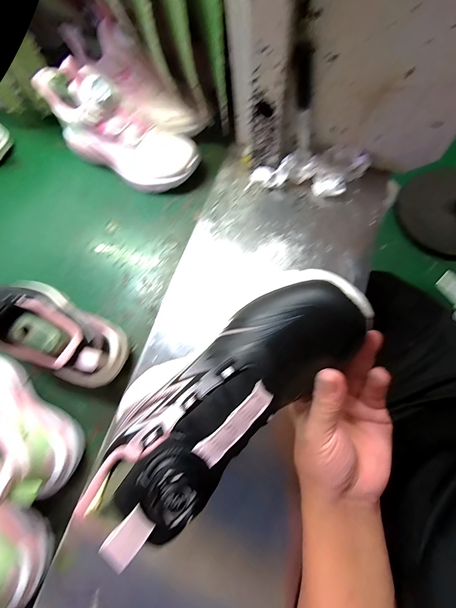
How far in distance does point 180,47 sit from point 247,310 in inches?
13.51

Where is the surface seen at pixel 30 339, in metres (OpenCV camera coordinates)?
(-0.204, 0.037, 0.292)

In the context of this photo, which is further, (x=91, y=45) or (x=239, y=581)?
(x=239, y=581)

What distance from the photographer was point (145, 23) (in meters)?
0.320

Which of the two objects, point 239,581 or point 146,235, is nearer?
point 146,235

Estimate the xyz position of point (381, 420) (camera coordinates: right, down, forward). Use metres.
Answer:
(0.127, 0.097, 0.235)

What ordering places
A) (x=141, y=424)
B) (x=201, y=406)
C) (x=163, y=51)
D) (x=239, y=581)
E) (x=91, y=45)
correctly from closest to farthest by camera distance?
(x=201, y=406) < (x=141, y=424) < (x=163, y=51) < (x=91, y=45) < (x=239, y=581)

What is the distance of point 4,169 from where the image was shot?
499 mm

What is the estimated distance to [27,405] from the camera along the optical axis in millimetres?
333

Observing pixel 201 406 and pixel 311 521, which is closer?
pixel 201 406

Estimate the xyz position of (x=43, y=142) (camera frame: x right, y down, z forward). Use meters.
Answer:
(-0.324, -0.283, 0.496)

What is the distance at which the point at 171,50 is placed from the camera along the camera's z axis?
0.341m

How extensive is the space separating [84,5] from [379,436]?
0.629m

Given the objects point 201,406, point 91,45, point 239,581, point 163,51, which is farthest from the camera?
point 239,581

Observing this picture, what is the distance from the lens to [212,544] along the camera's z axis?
102.9cm

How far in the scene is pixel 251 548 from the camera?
1092 millimetres

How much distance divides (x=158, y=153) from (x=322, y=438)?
429 millimetres

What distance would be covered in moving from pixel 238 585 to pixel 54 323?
48.33 inches

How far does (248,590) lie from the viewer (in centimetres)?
101.7

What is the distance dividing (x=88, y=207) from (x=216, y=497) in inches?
47.92

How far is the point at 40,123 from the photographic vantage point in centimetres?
48.8

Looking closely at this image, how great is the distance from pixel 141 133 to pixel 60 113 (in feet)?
0.427

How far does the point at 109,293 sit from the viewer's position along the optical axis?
16.36 inches
